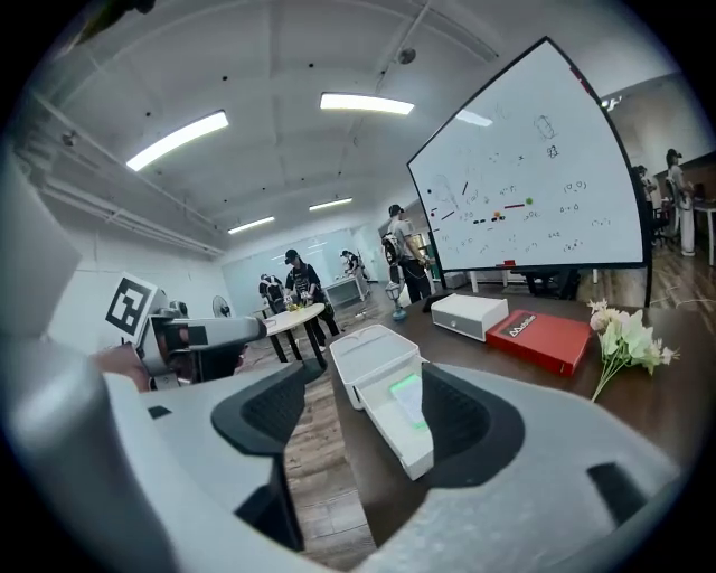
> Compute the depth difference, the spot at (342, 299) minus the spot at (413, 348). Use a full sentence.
From the camera, the spot at (342, 299) is more distant than the spot at (413, 348) by 427cm.
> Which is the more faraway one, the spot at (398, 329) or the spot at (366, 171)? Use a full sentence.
Between the spot at (398, 329) and the spot at (366, 171), the greater distance from the camera belongs to the spot at (366, 171).
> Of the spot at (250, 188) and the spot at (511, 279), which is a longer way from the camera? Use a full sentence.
Of the spot at (250, 188) and the spot at (511, 279), the more distant from the viewpoint is the spot at (250, 188).
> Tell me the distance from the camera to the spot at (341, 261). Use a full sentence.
Relative to the camera, the spot at (341, 261) sits at a depth of 499cm.
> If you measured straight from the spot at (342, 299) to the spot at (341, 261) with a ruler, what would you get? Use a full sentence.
The segment joining the spot at (342, 299) and the spot at (341, 261) has a length of 115cm.
